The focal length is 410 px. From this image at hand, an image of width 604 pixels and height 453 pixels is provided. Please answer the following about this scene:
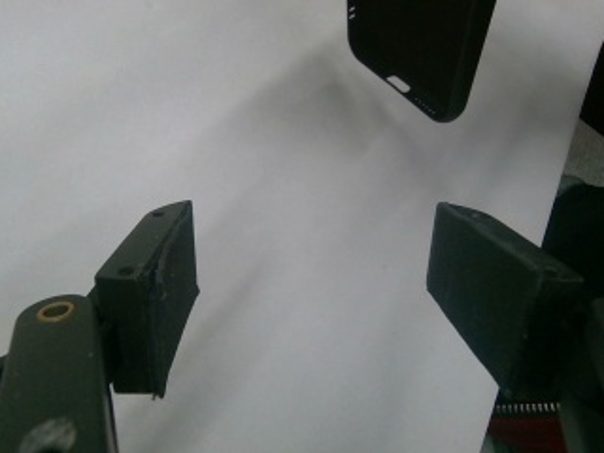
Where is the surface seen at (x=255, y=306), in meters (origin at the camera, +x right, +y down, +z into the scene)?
(-0.019, 0.032, 0.162)

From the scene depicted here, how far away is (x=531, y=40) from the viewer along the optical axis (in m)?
0.34

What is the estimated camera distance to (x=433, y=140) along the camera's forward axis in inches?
9.60

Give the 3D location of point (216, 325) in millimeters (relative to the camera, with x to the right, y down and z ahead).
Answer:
(-33, 38, 154)

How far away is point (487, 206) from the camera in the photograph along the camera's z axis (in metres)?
0.23

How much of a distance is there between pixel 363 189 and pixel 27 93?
159mm

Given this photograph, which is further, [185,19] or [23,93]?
[185,19]

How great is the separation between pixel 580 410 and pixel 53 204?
16.8cm

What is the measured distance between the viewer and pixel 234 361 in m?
0.15

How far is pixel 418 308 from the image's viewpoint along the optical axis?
18.9 cm

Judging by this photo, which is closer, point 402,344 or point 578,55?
point 402,344

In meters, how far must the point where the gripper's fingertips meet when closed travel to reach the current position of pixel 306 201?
0.08

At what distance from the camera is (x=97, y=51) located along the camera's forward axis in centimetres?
19.0

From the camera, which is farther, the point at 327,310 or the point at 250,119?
the point at 250,119

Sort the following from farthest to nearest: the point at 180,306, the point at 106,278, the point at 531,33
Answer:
the point at 531,33
the point at 180,306
the point at 106,278

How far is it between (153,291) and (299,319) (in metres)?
0.10

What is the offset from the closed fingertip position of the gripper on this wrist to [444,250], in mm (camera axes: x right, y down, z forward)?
(34, 4, -6)

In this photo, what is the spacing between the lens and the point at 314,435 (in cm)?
14.9

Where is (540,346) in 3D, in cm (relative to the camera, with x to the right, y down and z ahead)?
(4.3, 2.2, 7.7)

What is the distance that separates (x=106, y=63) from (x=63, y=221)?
3.36 inches

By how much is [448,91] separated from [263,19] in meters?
0.12

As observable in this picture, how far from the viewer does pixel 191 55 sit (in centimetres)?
20.9

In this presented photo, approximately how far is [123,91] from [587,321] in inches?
7.49

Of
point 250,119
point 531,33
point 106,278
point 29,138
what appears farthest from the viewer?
point 531,33

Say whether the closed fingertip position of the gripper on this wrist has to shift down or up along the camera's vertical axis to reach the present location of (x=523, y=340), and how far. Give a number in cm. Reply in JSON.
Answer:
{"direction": "down", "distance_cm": 1.9}

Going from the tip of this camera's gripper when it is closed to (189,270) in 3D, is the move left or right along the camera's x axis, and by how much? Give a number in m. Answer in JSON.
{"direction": "left", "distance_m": 0.029}

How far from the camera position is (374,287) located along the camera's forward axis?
186 mm
